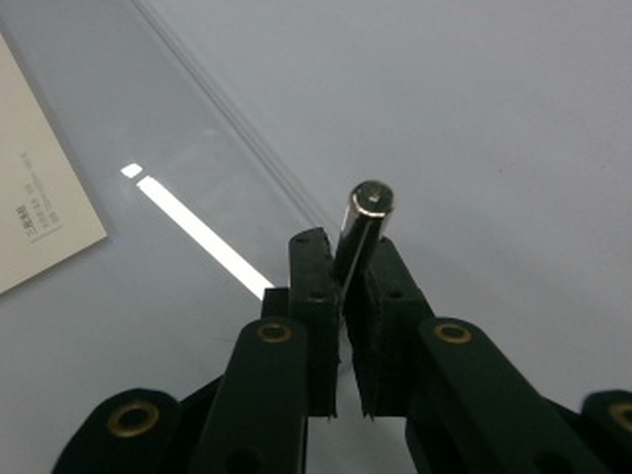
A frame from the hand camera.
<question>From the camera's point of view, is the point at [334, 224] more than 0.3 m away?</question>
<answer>no</answer>
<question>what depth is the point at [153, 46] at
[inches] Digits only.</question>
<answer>6.2</answer>
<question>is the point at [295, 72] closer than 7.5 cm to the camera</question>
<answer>no</answer>
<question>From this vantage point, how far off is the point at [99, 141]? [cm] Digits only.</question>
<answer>13.8</answer>
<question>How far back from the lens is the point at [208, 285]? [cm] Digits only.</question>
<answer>12.0</answer>
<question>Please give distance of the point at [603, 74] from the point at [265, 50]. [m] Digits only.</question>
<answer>0.125</answer>
